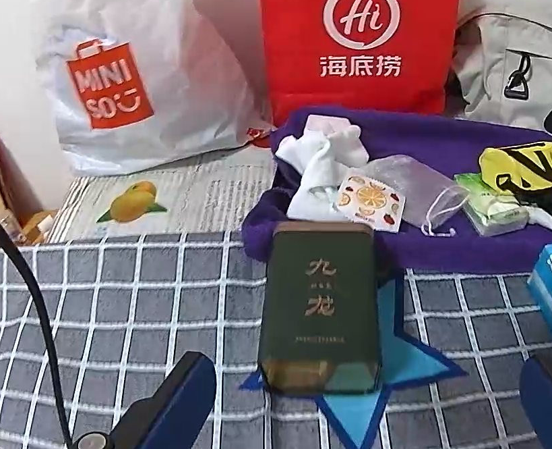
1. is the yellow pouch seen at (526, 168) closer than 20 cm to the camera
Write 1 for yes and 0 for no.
0
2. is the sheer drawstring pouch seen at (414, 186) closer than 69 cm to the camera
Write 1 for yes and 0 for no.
1
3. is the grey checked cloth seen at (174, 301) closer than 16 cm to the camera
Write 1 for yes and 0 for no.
0
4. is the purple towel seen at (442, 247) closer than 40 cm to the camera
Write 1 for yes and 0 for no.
1
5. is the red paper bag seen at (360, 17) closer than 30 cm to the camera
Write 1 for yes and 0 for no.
0
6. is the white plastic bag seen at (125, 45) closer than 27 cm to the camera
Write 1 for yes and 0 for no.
0
